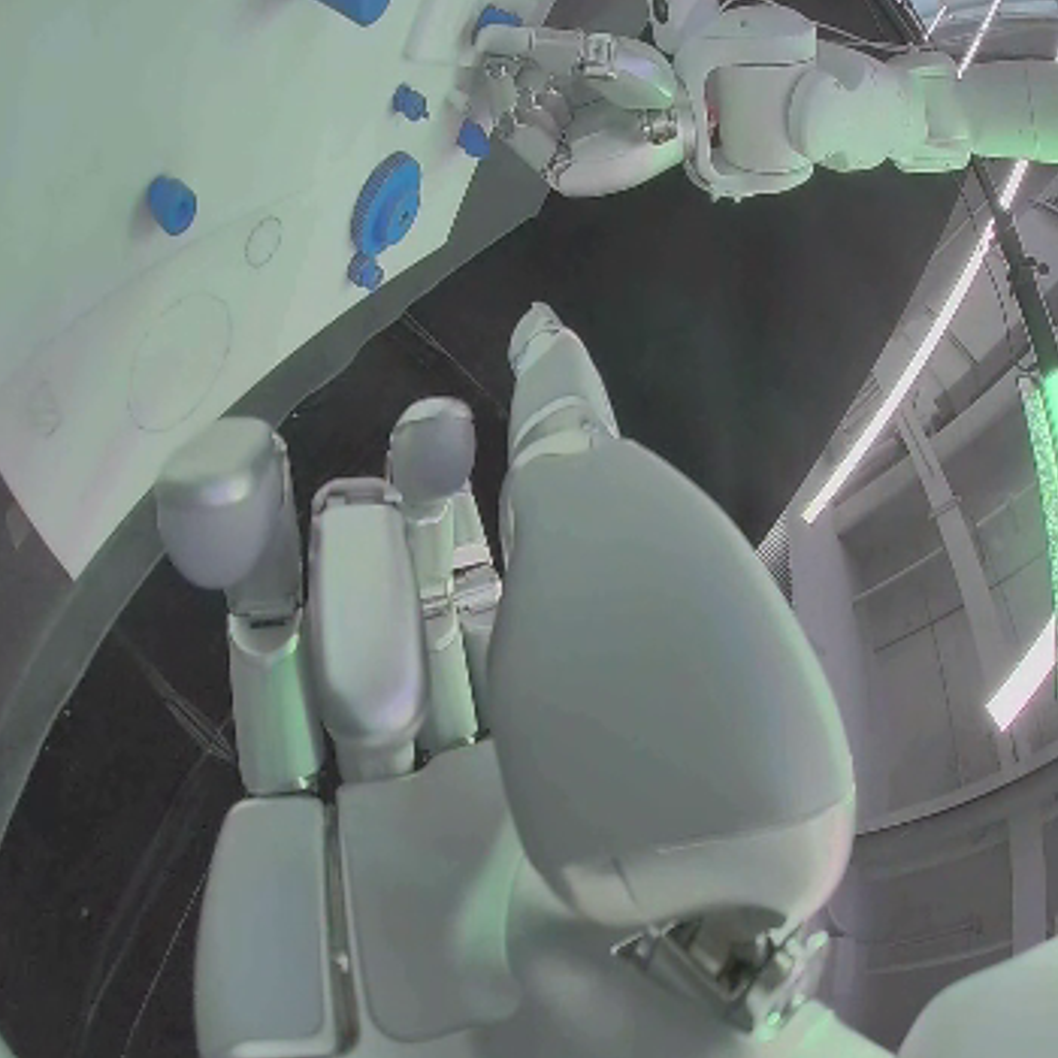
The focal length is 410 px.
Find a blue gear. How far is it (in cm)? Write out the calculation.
Location: (388, 204)
Edge pixels: (363, 256), (411, 159)
Size in the image = √((411 − 363)² + (256 − 159)²) = 108 px
True size ≈ 6.0 cm
Distance = focal length × true size / size in the image = 410 × 6.0 / 108 = 22.8 cm
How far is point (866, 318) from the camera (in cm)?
100.1
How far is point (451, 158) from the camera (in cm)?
29.1
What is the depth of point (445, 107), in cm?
23.1
